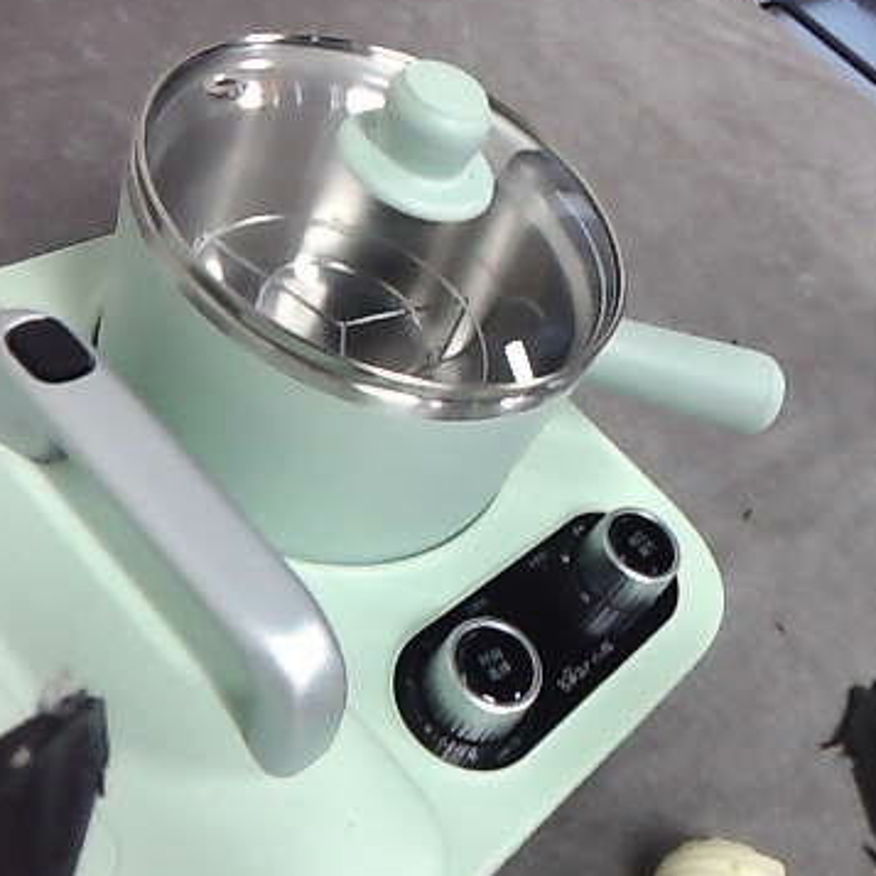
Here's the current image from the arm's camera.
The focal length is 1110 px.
Measured point to point, the lid knob near [408, 148] and the pot near [305, 197] are 5.5cm apart.
The z-distance from the camera to the lid knob is 31.4cm.
From the image, the width of the lid knob is estimated at 4.1cm.
